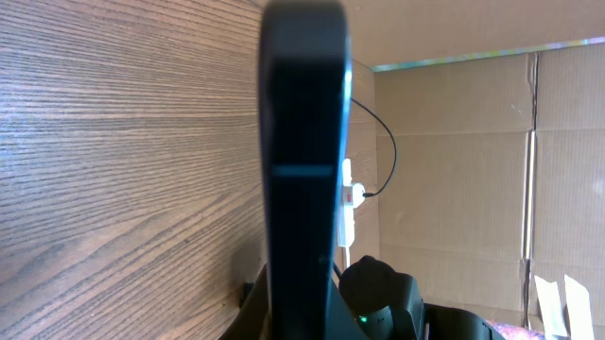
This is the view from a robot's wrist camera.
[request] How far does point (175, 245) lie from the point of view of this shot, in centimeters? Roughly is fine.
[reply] Roughly 32 centimeters.
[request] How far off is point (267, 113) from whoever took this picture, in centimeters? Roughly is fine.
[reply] Roughly 4 centimeters.
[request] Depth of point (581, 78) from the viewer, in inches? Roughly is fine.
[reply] Roughly 31 inches.
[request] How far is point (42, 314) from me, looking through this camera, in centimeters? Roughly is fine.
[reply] Roughly 21 centimeters.
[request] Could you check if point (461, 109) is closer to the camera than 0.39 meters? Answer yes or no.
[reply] No.
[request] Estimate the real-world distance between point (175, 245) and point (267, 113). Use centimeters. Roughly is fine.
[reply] Roughly 31 centimeters.
